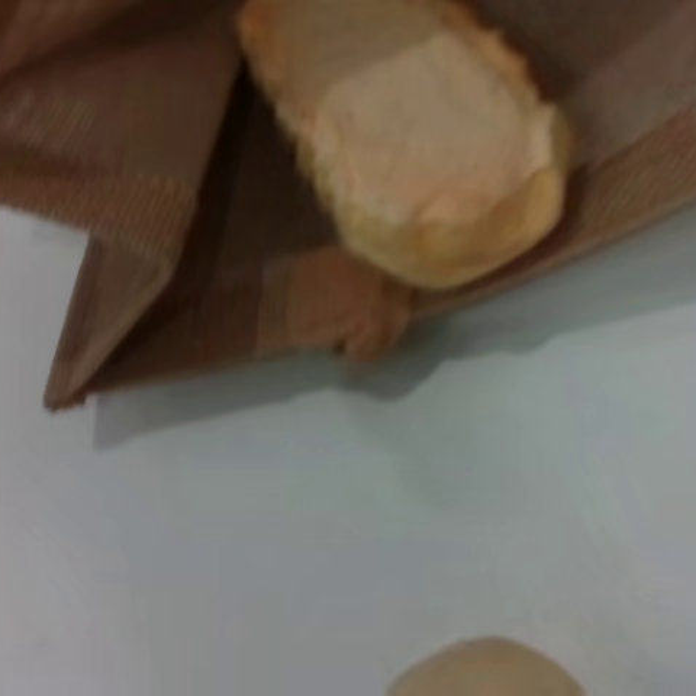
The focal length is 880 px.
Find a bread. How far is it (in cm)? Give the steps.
Position in the image: (432, 151)
Endpoints: (304, 173), (513, 54)
Size in the image = sqrt((513 - 304)^2 + (173 - 54)^2) = 241 px
True size: about 6.2 cm
Depth = focal length * true size / size in the image = 880 * 6.2 / 241 = 22.6 cm
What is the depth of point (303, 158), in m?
0.245
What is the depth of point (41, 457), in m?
0.292
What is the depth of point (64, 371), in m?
0.277
